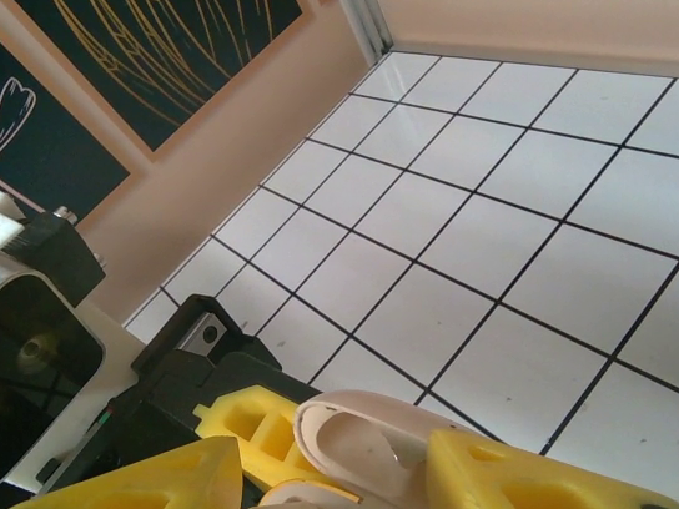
(1) Tell me which of the open charging case at (353, 452) and the surface at (6, 81) sits nearer to the lens.
A) the open charging case at (353, 452)
B) the surface at (6, 81)
Solution: A) the open charging case at (353, 452)
(2) Camera-wise, the surface at (446, 218) or the surface at (190, 378), which is closer?
A) the surface at (446, 218)
B) the surface at (190, 378)
Solution: B) the surface at (190, 378)
(3) Estimate how far from the lens the surface at (439, 242) is.
A) 505mm
B) 343mm
C) 233mm
Solution: A) 505mm
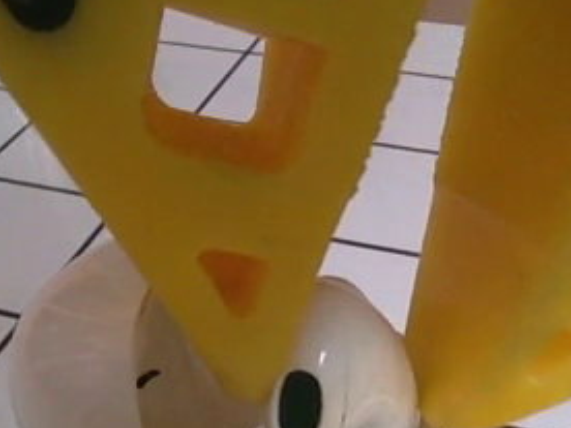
(4) Tell me which of the surface at (216, 354) and the surface at (19, 209) sits nearer to the lens.
A) the surface at (216, 354)
B) the surface at (19, 209)
Solution: A) the surface at (216, 354)
(5) Camera-wise, the surface at (94, 108) or the surface at (19, 133), which is closer?
A) the surface at (94, 108)
B) the surface at (19, 133)
Solution: A) the surface at (94, 108)
(6) Estimate how far from the lens the surface at (40, 379) is.
A) 101mm
B) 68mm
Solution: B) 68mm
